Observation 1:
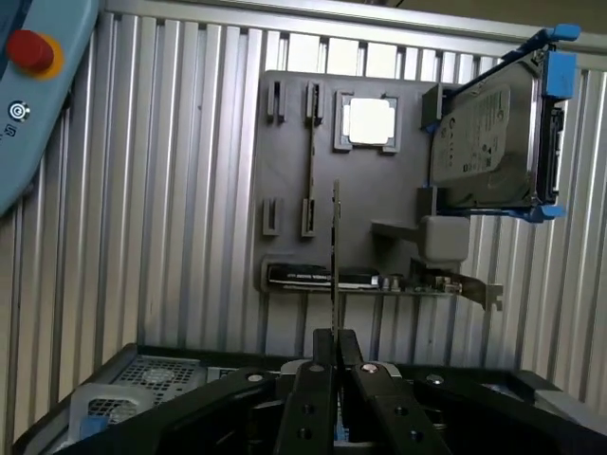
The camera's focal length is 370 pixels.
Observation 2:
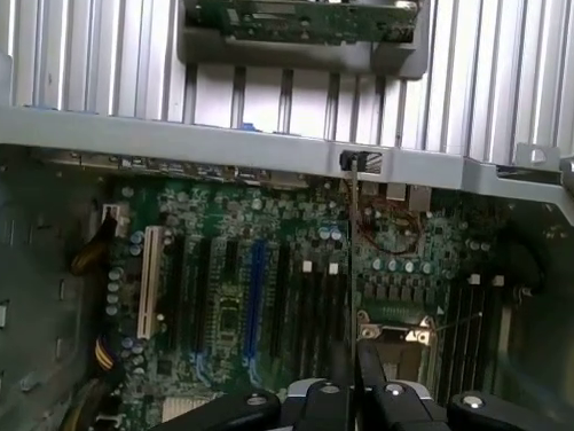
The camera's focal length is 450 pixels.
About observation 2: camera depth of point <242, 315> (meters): 0.362
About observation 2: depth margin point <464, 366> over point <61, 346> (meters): 0.057
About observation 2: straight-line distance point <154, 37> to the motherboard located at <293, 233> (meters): 0.197
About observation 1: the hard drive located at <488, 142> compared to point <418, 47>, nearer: hard drive located at <488, 142>
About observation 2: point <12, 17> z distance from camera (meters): 0.371
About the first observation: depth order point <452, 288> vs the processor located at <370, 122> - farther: processor located at <370, 122>
